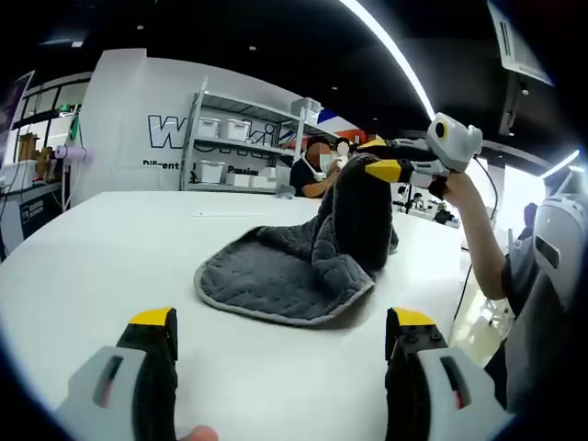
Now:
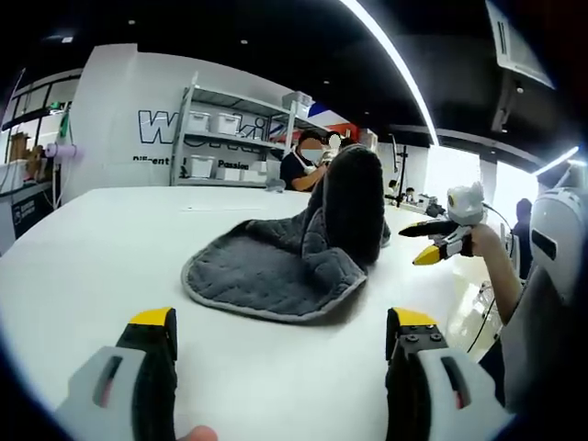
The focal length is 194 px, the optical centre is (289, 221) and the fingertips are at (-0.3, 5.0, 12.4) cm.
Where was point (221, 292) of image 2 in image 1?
[233, 296]
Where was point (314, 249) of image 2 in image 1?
[324, 256]
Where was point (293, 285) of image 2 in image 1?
[303, 290]
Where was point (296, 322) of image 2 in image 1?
[305, 326]
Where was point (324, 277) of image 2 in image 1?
[333, 282]
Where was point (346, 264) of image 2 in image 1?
[354, 270]
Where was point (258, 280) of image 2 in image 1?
[269, 285]
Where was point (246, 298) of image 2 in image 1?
[257, 302]
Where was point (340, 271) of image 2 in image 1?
[348, 277]
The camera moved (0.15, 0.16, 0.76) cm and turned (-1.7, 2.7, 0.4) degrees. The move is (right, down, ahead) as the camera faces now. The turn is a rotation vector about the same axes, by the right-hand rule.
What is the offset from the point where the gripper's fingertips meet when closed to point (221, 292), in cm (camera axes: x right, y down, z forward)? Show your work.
Match in image 1: (233, 296)
Lens distortion: small
Without the rotation = (233, 296) rotated by (1.7, -2.7, -0.4) degrees = (224, 291)
Shift in x = 224 - 221 = 3 px, too small to triangulate
Depth by eye ≈ 17.4 cm
Right of the camera ≈ -6.7 cm
Down from the camera ≈ 7.0 cm
From the fingertips = (right, down, depth) - fingertips = (-6.7, 7.0, 17.4) - (-0.3, 5.0, 12.4) = (-6.4, 2.0, 5.0) cm
Would closing now pinch that exact spot? no
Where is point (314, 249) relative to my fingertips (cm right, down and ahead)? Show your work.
Match in image 1: (324, 256)
Lens distortion: small
Without the rotation = (324, 256) rotated by (1.7, -2.7, -0.4) degrees = (315, 250)
Shift in x = 315 - 314 = 1 px, too small to triangulate
Depth by eye ≈ 22.8 cm
Right of the camera = (x - centre x) * depth / focal length = (314 - 289) * 22.8 / 194 = 2.9 cm
Down from the camera = (y - centre y) * depth / focal length = (249 - 221) * 22.8 / 194 = 3.3 cm
From the fingertips = (right, down, depth) - fingertips = (2.9, 3.3, 22.8) - (-0.3, 5.0, 12.4) = (3.2, -1.7, 10.4) cm
Would closing now pinch that exact spot? no
